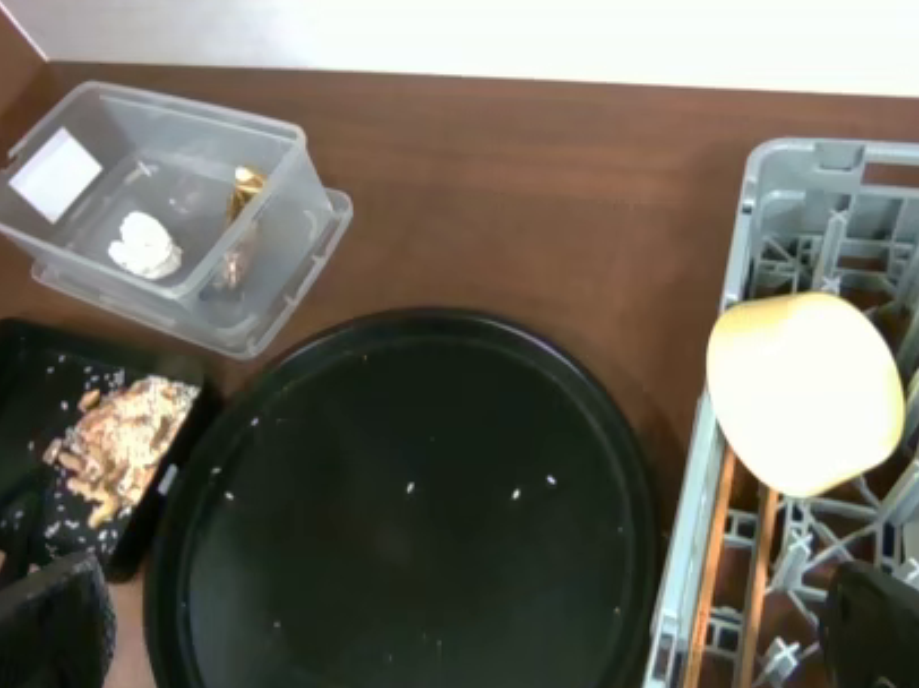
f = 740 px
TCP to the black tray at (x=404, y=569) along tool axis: 31.6 centimetres.
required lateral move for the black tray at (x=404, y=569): Left.
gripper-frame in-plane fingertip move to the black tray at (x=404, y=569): Left by 3.7 centimetres, down by 28.9 centimetres.
